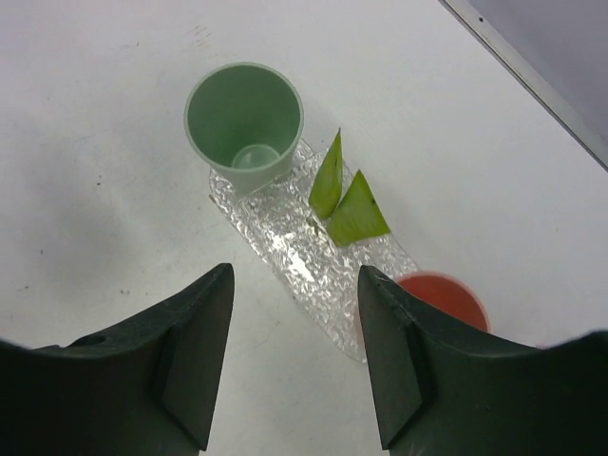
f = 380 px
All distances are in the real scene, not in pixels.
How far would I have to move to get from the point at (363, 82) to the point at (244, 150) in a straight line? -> Around 15.6 cm, point to point.
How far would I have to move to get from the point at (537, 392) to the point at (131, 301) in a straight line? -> Around 39.7 cm, point to point.
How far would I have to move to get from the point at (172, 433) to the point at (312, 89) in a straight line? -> Around 39.5 cm, point to point.
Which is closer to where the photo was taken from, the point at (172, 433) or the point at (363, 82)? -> The point at (172, 433) sits closer.
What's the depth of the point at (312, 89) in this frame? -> 41.8 cm from the camera.
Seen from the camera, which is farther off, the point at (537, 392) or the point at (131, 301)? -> Looks like the point at (131, 301).
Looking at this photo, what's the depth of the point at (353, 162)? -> Around 40.7 cm.
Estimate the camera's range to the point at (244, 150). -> I'd say 40.1 cm.
